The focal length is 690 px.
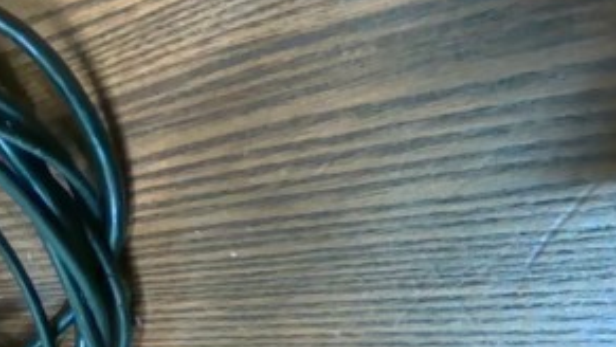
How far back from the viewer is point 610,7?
113 millimetres

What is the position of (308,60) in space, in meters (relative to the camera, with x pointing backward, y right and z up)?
(-0.135, 0.000, 0.022)

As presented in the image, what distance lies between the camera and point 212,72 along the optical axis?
0.14 meters

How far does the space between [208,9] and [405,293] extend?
7.2 centimetres

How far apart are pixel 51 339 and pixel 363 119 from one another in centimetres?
10.9

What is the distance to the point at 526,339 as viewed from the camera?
5.63 inches

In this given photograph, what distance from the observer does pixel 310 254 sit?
154mm

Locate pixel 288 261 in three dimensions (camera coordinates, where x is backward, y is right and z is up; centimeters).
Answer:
(-15.8, -0.5, -2.0)

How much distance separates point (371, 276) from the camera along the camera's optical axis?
15.1 centimetres

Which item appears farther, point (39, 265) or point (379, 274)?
point (39, 265)

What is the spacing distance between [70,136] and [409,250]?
0.283 ft

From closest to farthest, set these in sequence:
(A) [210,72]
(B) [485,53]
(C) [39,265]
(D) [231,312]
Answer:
(B) [485,53] → (A) [210,72] → (D) [231,312] → (C) [39,265]

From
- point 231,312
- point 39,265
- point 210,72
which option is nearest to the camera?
point 210,72

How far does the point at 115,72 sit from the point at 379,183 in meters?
0.07

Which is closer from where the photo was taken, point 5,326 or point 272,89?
point 272,89

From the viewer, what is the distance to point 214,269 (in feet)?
0.55

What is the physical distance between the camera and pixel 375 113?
13.5cm

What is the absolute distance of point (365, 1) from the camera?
12.6 centimetres

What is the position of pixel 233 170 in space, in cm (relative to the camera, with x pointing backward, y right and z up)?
(-15.3, -1.7, 0.1)

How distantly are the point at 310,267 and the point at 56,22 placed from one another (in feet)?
0.27

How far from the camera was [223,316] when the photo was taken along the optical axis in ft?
0.56

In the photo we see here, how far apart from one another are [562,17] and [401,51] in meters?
0.03

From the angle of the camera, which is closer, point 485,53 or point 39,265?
point 485,53
